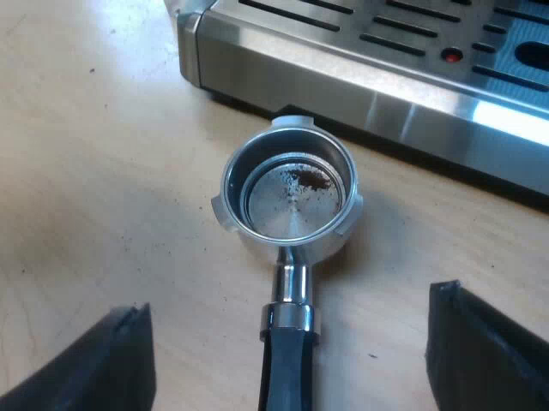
measured distance the spot at pixel (153,14) to the spot at pixel (186,250) (millimeters) = 215
real distance the spot at pixel (225,378) to the spot at pixel (20,336) (millimeters) = 113
farther target (the spot at pixel (225,378), the spot at pixel (87,104)) = spot at pixel (87,104)
farther from camera (the spot at pixel (153,14) vs the spot at pixel (328,318)) = spot at pixel (153,14)
camera-to-spot at pixel (357,133) distance (millimeters) = 298
the spot at pixel (186,250) depth (millimeters) = 290
the spot at pixel (20,336) z-depth (millimeters) = 275
Distance (the spot at pixel (328,318), the spot at pixel (357,133)) (millimeters) = 107
